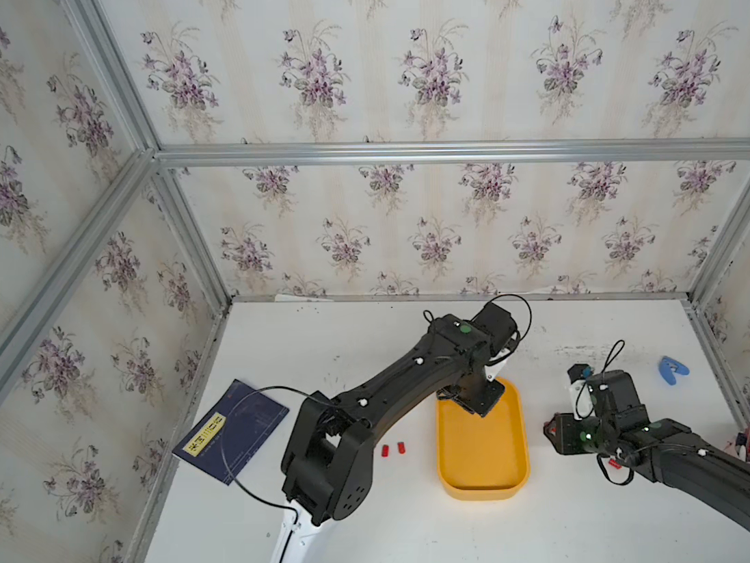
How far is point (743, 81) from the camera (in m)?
0.894
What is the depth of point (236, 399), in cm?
101.8
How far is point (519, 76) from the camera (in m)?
0.894
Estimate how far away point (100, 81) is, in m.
0.829
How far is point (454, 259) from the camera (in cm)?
118.5
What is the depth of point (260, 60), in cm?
86.2
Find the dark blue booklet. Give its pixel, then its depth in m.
(221, 444), 0.962 m
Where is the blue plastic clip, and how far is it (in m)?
(666, 364), 1.085 m
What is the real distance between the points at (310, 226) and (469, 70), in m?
0.470
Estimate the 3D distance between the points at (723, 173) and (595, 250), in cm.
29.7
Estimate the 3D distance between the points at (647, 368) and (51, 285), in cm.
108.5
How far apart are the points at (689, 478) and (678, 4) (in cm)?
74.7
